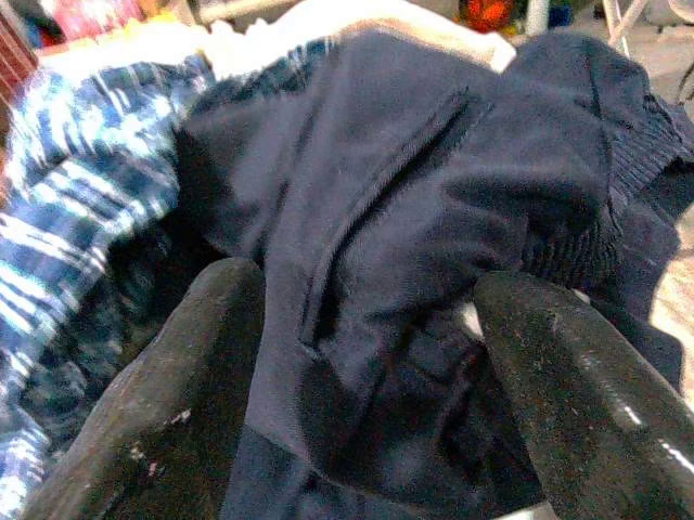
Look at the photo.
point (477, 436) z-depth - 12.9 cm
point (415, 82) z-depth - 14.4 cm
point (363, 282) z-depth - 11.8 cm
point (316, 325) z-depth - 12.5 cm
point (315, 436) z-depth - 12.1 cm
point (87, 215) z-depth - 14.0 cm
